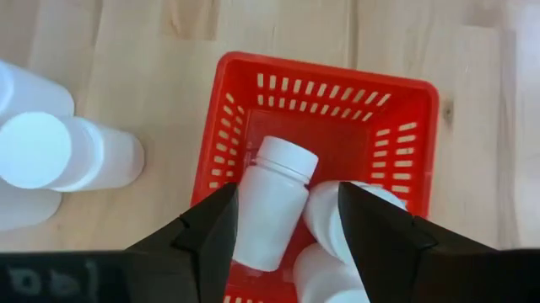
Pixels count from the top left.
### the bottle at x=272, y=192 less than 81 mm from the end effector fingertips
Yes.

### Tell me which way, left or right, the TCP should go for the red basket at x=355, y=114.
The red basket at x=355, y=114? right.

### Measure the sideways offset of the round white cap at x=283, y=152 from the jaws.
2 mm to the left, more or less.

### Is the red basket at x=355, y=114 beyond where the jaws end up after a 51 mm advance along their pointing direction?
Yes.

